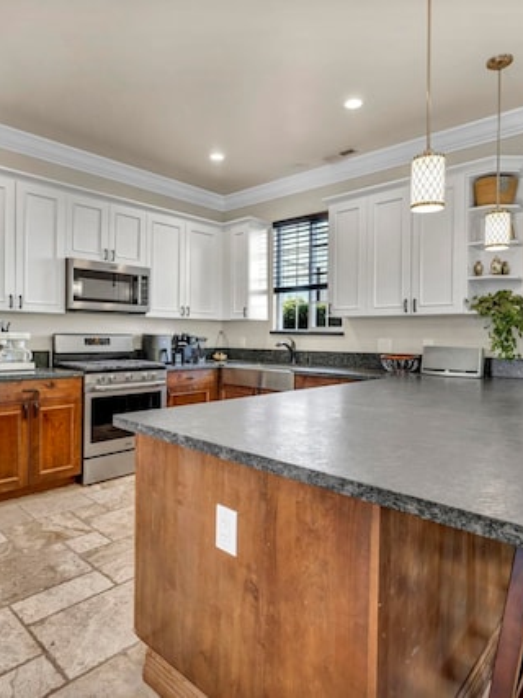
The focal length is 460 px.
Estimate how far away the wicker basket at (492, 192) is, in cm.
316.4
